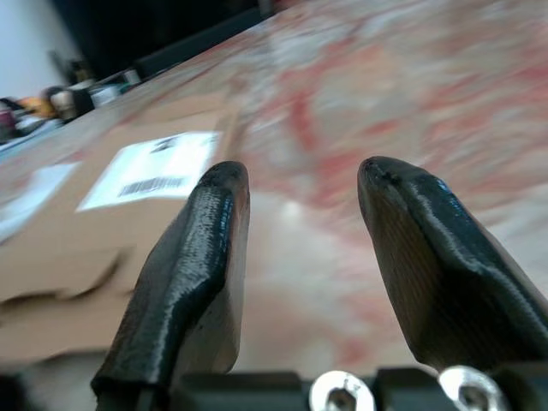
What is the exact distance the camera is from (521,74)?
0.882 ft

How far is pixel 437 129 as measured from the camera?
239 millimetres

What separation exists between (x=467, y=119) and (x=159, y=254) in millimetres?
244

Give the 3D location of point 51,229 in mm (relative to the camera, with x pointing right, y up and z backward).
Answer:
(-155, -20, -247)

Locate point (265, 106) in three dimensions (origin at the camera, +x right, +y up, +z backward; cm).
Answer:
(-0.6, 9.9, -36.4)

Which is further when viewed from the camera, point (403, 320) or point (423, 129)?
point (423, 129)

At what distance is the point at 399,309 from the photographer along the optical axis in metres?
0.077

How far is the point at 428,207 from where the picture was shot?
0.211 ft

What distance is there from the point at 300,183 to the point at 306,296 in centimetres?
9.2

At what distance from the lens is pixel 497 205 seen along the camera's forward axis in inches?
6.75

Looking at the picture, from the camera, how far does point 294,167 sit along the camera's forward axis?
251 mm

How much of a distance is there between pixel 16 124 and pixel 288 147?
3.619ft

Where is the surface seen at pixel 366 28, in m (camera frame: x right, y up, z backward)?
(0.137, 0.251, -0.505)

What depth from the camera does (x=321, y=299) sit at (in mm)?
156

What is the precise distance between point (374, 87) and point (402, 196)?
28.4 centimetres

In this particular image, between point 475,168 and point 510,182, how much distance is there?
0.068 feet

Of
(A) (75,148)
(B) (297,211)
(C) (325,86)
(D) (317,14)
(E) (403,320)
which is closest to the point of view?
(E) (403,320)

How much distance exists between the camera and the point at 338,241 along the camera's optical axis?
0.182 metres

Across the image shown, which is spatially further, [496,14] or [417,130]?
[496,14]

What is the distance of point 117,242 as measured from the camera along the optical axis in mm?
213

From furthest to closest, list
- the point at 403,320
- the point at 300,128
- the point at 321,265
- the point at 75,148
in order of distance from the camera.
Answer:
the point at 75,148, the point at 300,128, the point at 321,265, the point at 403,320

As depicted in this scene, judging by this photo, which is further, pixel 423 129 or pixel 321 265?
pixel 423 129

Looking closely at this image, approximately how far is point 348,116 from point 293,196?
0.359ft
